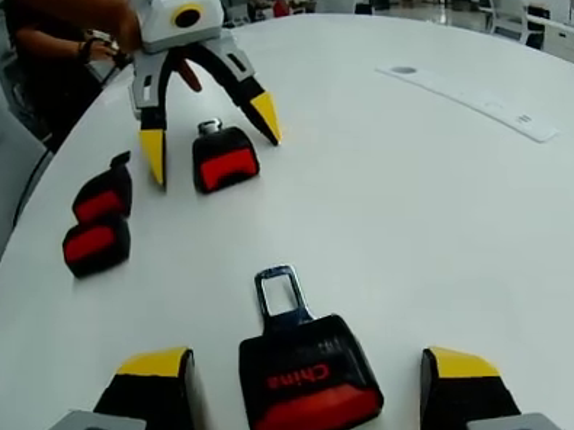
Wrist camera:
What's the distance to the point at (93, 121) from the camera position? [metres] 0.594 m.
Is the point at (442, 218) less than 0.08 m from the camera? No.
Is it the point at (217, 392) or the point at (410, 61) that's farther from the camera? The point at (410, 61).
